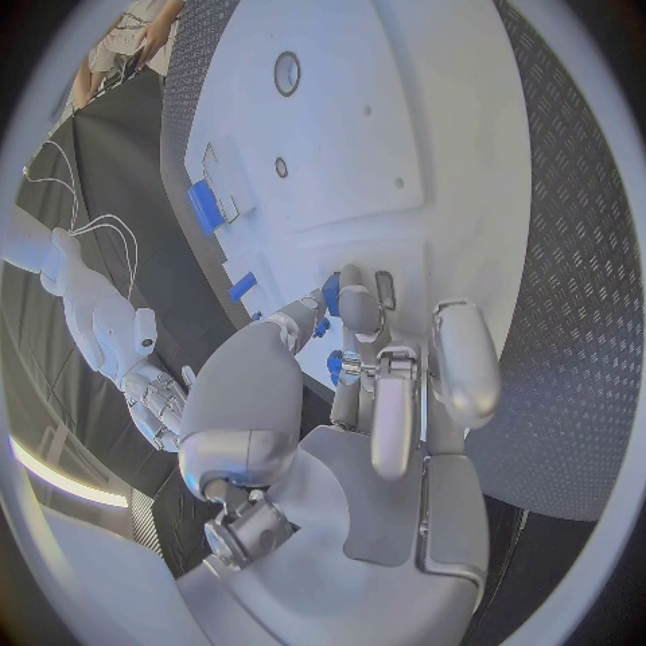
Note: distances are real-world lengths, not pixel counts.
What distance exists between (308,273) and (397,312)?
80 millimetres

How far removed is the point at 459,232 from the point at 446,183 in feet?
0.063

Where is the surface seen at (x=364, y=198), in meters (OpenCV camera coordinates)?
(0.020, -0.052, 0.085)

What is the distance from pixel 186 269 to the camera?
2.897ft

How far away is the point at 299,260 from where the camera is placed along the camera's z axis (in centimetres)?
15.6

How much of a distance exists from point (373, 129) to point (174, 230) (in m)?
1.210

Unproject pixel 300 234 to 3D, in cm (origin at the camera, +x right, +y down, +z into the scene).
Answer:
(-2.0, -5.6, 13.8)

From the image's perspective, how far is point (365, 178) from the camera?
0.257ft

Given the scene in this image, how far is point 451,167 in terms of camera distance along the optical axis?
0.184 feet

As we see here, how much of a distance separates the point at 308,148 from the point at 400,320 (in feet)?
0.335

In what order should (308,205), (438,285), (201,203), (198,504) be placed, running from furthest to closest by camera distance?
(198,504) → (201,203) → (308,205) → (438,285)

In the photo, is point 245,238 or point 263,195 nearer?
point 263,195

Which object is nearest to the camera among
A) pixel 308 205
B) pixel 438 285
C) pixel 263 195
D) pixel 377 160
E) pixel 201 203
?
pixel 377 160

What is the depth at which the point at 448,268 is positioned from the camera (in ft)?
0.266

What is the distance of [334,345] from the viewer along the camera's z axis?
21.0 centimetres

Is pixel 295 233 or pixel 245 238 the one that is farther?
pixel 245 238

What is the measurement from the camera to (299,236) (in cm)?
14.0

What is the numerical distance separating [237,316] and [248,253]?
13.94 inches

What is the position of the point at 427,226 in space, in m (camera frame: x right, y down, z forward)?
(0.050, -0.038, 0.077)

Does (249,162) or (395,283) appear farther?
(249,162)

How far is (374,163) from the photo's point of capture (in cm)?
7.2

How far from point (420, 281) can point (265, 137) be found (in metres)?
0.129

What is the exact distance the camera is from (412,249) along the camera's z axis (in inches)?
3.37
